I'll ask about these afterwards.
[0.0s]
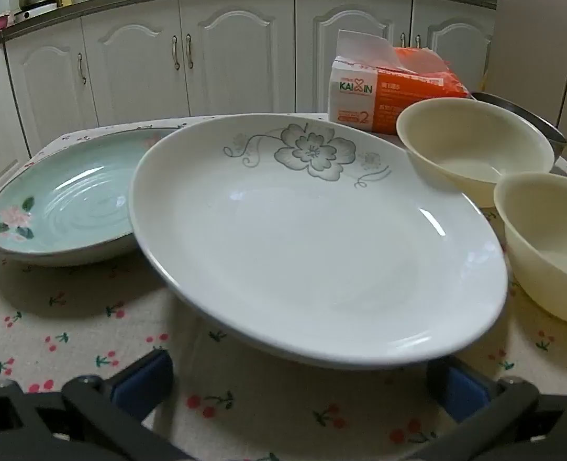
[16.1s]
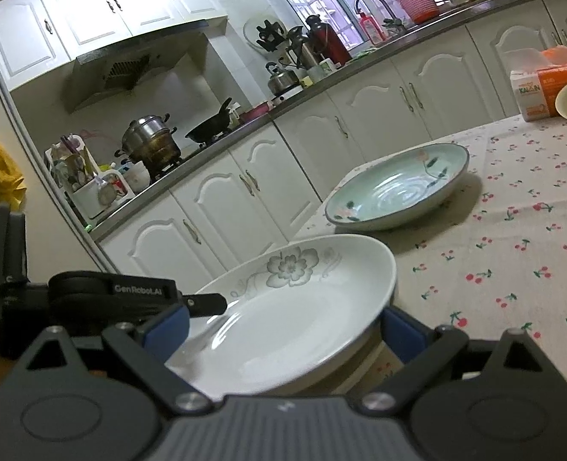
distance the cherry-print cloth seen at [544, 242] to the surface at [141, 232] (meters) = 1.130
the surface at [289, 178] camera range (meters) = 1.592
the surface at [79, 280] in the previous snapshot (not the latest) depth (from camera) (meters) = 0.175
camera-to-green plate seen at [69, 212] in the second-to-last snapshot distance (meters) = 0.224
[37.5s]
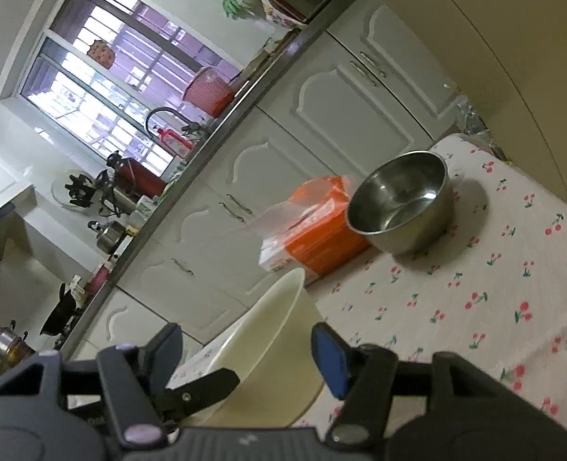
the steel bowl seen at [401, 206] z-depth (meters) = 0.291
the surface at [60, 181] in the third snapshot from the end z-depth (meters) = 0.239
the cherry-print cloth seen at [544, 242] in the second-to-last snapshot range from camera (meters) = 0.147
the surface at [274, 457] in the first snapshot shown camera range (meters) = 0.105
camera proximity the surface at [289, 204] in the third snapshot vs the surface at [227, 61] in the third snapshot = surface at [289, 204] in the third snapshot
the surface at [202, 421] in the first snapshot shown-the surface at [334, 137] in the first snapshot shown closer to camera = surface at [202, 421] in the first snapshot shown
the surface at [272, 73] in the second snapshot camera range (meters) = 1.729
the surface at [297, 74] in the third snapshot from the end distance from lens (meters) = 1.153
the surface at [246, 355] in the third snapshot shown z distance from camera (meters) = 0.189
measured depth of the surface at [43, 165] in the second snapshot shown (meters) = 0.667
